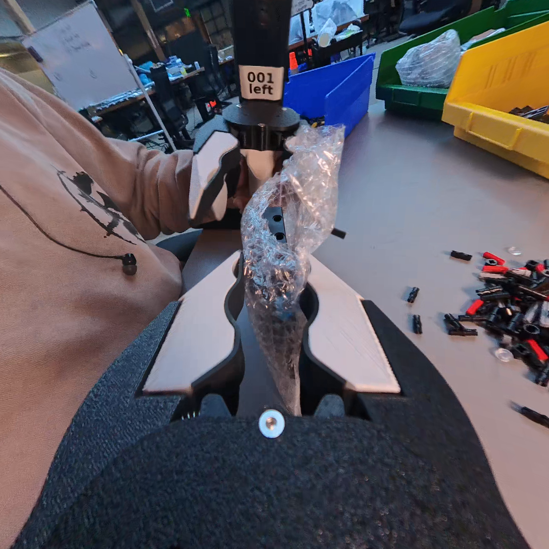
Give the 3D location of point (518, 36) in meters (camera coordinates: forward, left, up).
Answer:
(0.296, -0.314, 0.306)

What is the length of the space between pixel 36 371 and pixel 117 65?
3.236 meters

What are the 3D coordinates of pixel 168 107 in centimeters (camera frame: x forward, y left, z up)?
(305.3, 140.4, 221.1)

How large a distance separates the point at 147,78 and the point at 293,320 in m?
4.131

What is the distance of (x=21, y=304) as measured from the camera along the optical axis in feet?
0.537

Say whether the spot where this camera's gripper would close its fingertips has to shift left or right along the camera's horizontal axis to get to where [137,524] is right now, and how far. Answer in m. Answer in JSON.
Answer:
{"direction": "left", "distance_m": 0.023}

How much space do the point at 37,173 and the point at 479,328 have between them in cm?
39.8

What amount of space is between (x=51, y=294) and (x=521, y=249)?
395 millimetres

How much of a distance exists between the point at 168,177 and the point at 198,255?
12.3 cm

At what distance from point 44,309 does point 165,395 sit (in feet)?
0.595

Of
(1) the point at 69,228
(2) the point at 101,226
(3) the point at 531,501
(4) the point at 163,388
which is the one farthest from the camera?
(2) the point at 101,226

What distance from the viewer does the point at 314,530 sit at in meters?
0.038

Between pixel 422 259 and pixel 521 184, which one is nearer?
pixel 422 259

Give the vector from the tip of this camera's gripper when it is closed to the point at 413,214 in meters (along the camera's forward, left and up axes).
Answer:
(0.120, -0.165, 0.057)

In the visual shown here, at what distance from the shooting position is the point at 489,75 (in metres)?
0.319

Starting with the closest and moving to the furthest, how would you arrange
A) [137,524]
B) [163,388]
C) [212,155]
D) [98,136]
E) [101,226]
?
[137,524] < [163,388] < [212,155] < [101,226] < [98,136]

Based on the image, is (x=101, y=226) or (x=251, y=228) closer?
(x=251, y=228)

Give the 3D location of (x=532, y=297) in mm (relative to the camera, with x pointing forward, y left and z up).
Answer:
(164, -183, -16)

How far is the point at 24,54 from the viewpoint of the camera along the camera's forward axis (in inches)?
172.44

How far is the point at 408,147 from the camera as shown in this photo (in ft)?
1.264

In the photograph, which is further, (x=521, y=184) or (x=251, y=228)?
(x=521, y=184)

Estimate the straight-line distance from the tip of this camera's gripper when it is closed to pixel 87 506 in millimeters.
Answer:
129

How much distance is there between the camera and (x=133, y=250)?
0.879ft

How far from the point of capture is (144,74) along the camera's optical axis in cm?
294.9

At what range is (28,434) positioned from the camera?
0.142m

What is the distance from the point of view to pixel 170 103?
10.157 ft

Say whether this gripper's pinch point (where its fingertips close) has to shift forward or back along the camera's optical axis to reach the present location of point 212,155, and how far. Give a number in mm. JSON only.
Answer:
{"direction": "forward", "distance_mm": 26}
